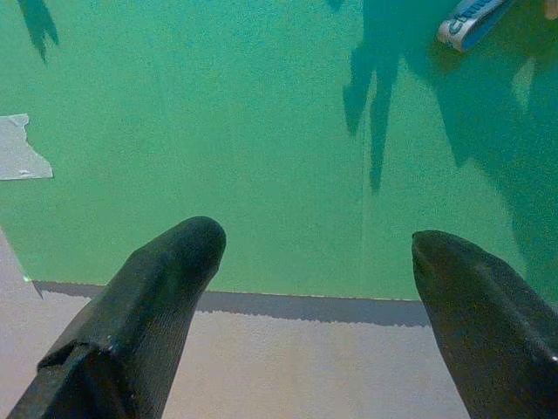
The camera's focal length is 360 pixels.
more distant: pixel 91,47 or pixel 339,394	Pixel 339,394
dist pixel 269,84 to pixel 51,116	0.142 m
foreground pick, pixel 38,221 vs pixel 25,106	Pixel 25,106
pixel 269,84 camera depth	0.200 m
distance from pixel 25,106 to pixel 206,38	0.128 m
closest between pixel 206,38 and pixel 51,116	Pixel 206,38
